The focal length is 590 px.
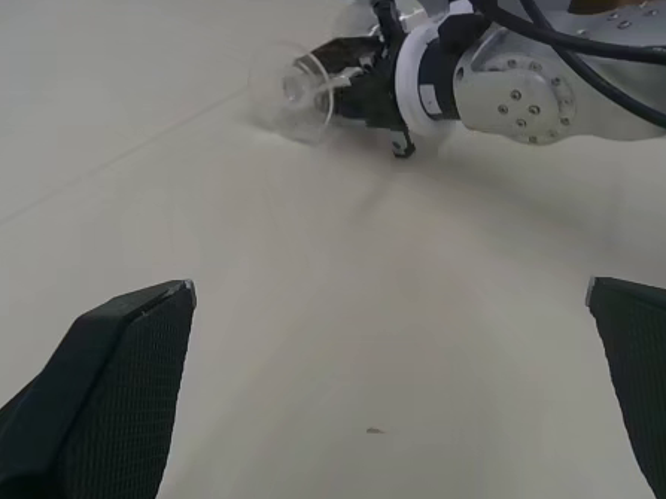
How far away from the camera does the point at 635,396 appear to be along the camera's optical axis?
87mm

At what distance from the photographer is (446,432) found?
233 millimetres

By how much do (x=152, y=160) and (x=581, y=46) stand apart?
254 millimetres

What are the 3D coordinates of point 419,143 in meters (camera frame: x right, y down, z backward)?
(0.061, -0.075, -0.412)

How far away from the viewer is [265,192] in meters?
0.355

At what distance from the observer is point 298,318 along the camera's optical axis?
0.907 ft

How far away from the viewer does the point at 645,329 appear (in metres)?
0.084

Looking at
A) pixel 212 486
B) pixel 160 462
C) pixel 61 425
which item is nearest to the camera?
pixel 61 425

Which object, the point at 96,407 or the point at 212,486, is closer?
the point at 96,407

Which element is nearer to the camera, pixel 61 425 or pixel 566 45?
pixel 61 425

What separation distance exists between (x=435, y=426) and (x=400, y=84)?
0.194 meters

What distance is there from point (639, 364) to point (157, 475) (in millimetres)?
72

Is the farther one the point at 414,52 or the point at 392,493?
the point at 414,52

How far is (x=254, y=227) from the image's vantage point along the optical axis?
1.076 feet

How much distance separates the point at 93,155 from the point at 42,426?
1.113ft

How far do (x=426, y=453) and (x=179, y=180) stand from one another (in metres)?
0.220

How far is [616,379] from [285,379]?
0.171 m

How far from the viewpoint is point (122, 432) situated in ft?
0.235

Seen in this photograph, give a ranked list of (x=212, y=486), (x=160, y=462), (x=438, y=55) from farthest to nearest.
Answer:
(x=438, y=55)
(x=212, y=486)
(x=160, y=462)

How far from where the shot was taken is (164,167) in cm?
36.6

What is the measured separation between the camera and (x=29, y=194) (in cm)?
33.1

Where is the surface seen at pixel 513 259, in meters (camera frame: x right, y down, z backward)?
(0.100, 0.006, -0.322)

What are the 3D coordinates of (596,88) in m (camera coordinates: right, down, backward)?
(0.118, -0.072, -0.257)
